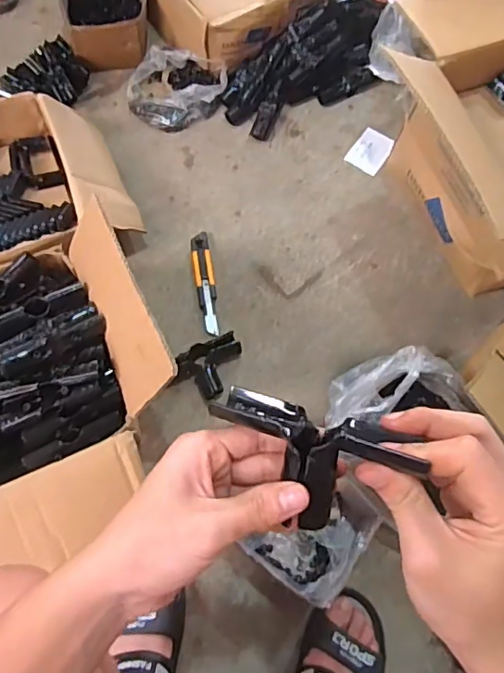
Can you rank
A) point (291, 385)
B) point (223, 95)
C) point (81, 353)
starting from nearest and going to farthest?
point (81, 353)
point (291, 385)
point (223, 95)

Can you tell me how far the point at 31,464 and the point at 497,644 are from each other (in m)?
0.554

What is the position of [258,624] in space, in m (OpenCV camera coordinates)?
(0.007, 0.386, 0.753)

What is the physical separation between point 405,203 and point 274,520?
0.807 metres

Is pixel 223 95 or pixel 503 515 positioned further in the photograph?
pixel 223 95

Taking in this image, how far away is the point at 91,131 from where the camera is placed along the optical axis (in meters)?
0.939

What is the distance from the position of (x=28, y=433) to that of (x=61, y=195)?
455 millimetres

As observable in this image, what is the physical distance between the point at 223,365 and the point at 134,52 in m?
0.662

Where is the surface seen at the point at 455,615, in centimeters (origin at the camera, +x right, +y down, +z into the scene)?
(10.6, 14.5, 29.5)

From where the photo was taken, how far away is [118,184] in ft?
2.991

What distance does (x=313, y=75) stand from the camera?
1.039 metres

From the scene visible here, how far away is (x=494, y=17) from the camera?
783 millimetres

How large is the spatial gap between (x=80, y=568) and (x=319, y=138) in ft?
3.036

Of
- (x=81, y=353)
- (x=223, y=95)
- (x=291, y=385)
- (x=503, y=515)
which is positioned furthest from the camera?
(x=223, y=95)

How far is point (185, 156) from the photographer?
100.1cm

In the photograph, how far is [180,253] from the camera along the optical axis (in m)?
0.927

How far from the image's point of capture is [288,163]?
3.349ft

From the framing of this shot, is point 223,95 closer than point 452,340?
No

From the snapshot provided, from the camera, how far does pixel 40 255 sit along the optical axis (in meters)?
0.765

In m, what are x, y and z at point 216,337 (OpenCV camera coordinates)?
(-0.059, -0.001, 0.860)

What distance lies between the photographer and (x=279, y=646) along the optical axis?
29.27 inches

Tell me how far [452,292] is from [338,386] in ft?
0.916

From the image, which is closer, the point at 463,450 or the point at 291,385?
the point at 463,450
